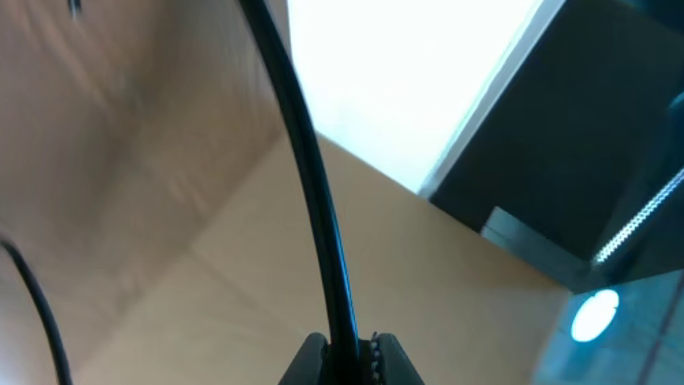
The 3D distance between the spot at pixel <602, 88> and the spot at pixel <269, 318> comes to 106.8 cm.
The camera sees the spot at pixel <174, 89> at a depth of 62.9 cm.
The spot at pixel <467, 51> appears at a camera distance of 60.4 cm.
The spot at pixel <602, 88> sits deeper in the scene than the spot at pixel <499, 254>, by 19.7 cm.
